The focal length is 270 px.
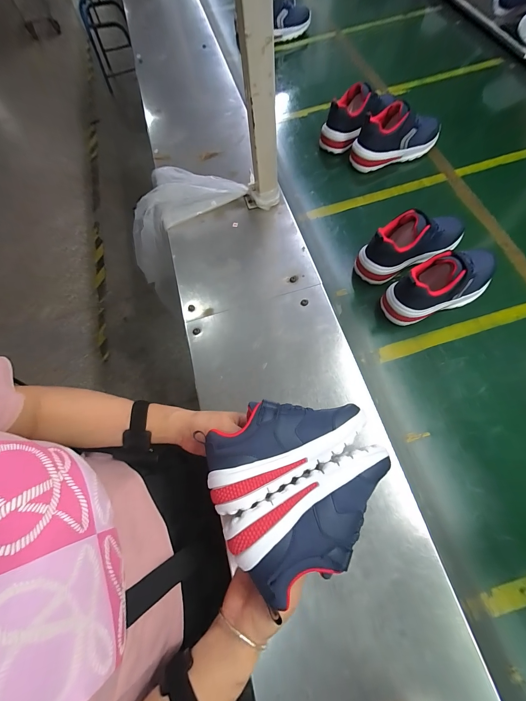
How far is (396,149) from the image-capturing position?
635 millimetres

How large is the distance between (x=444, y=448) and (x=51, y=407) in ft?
1.82

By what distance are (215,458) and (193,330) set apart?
257mm

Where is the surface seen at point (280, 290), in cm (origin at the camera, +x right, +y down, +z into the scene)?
(3.4, -11.4, 51.7)

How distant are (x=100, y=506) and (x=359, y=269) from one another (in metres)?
0.54

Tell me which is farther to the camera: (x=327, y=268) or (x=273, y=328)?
(x=327, y=268)

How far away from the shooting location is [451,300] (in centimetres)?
47.3

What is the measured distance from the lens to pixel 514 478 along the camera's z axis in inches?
15.59

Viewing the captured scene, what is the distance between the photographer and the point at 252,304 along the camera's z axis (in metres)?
0.51

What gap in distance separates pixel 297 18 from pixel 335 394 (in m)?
1.21

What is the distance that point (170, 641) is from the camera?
0.32 m

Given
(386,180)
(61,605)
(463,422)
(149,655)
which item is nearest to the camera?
(61,605)

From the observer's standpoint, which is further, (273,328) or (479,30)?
(479,30)

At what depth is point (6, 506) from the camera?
0.21m

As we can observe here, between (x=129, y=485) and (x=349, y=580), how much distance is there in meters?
0.31

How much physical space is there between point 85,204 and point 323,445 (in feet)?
6.58

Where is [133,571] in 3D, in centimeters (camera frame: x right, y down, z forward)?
(-14.5, 24.8, 30.9)

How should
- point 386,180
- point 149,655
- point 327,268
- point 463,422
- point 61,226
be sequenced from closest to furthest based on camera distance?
point 149,655 < point 463,422 < point 327,268 < point 386,180 < point 61,226

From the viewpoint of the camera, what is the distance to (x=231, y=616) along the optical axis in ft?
0.98

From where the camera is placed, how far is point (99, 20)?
1646 millimetres

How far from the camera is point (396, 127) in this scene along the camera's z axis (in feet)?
1.96

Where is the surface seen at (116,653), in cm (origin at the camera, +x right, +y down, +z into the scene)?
(-11.9, 24.7, 22.4)

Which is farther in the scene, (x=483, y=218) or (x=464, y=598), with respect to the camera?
(x=483, y=218)
